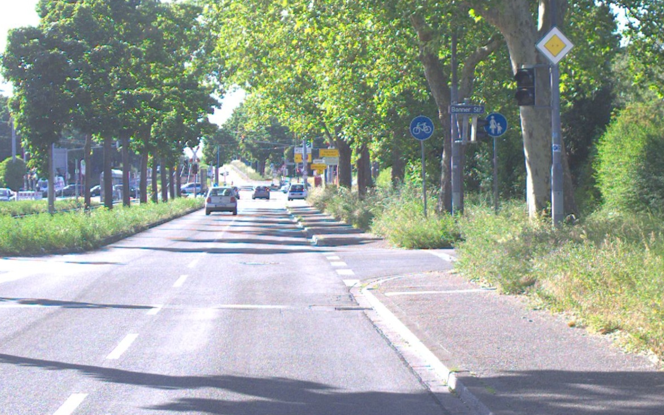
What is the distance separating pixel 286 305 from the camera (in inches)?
942

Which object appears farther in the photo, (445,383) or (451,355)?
(451,355)

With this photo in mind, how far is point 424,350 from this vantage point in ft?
58.4

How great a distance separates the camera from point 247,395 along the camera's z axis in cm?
1378

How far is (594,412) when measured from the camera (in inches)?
477

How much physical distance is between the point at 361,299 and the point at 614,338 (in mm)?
8393

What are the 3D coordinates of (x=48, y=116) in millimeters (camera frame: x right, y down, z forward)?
(-7238, -2293, 49481)

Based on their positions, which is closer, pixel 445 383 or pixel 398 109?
pixel 445 383

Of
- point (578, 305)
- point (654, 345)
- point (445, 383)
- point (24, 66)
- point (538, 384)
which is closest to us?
point (538, 384)

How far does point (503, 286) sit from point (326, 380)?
1057 cm

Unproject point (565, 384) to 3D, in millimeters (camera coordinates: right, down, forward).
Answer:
(1650, 1242, 13808)

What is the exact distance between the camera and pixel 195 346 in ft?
59.5

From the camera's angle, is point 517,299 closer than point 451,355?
No

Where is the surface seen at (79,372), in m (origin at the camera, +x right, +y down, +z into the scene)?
(-2.03, 1.32, 15.62)

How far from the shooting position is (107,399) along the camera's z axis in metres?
13.6

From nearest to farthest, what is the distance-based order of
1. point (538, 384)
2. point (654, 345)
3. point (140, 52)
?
point (538, 384) < point (654, 345) < point (140, 52)

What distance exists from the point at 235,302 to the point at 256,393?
10571 millimetres

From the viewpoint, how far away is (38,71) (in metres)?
49.5

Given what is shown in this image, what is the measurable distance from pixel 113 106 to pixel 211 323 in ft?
127

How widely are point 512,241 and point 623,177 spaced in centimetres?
2625

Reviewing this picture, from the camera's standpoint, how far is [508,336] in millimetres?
17892

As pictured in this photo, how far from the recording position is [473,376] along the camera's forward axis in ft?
48.2

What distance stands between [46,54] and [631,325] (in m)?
33.5
